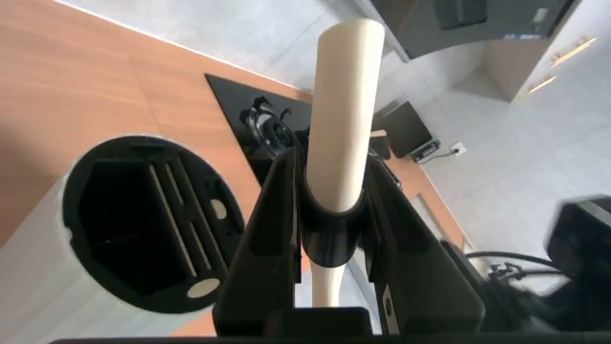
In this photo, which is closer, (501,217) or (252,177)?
(252,177)

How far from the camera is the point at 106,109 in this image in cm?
46.3

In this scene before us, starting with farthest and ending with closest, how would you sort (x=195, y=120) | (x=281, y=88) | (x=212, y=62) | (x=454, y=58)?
(x=454, y=58)
(x=281, y=88)
(x=212, y=62)
(x=195, y=120)

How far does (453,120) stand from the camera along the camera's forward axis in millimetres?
2013

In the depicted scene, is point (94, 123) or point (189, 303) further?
point (94, 123)

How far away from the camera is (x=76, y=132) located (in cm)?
40.7

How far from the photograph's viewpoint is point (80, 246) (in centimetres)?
15.6

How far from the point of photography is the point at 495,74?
5.826ft

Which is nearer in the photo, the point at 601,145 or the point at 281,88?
the point at 281,88

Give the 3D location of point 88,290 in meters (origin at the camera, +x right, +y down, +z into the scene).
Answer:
(-0.107, 0.058, 0.152)

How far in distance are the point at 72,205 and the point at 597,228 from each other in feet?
0.920

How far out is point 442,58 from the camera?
5.159 feet

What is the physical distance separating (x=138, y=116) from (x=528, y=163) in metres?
2.075

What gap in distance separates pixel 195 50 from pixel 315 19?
0.337 metres

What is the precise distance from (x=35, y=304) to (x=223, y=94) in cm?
64.2

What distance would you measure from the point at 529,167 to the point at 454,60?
79.3cm

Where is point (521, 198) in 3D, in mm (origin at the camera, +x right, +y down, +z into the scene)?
(1296, 142, 1834)

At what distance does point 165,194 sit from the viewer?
0.718ft

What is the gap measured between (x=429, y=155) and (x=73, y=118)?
2006 mm

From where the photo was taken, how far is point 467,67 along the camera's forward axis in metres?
1.829

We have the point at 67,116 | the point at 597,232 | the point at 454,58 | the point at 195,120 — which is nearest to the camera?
the point at 597,232

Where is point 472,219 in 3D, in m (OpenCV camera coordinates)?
(1.061, 0.283, 1.954)

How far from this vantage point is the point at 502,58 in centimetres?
157.5
